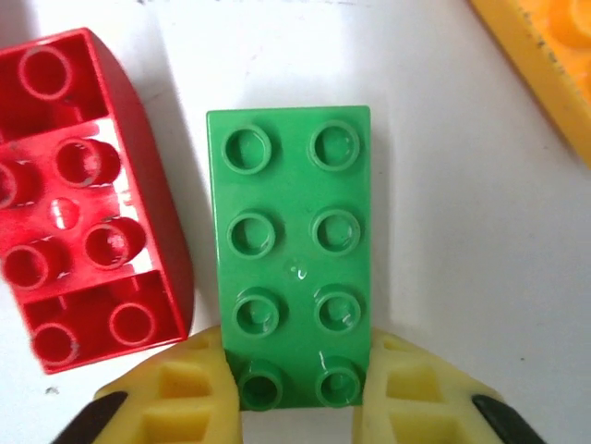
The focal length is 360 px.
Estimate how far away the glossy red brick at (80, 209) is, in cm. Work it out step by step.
True size ≈ 6.2 cm
Edge pixels: (32, 41), (121, 353)
Size in the image = sqrt((121 - 32)^2 + (353 - 41)^2) = 324 px
Depth = focal length * true size / size in the image = 360 * 6.2 / 324 = 6.9 cm
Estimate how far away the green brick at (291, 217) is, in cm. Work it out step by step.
True size ≈ 6.1 cm
Edge pixels: (288, 108), (297, 406)
Size in the image = sqrt((297 - 288)^2 + (406 - 108)^2) = 298 px
Depth = focal length * true size / size in the image = 360 * 6.1 / 298 = 7.4 cm
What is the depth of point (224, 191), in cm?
7.0
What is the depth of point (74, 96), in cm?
7.0
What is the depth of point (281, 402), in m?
0.077
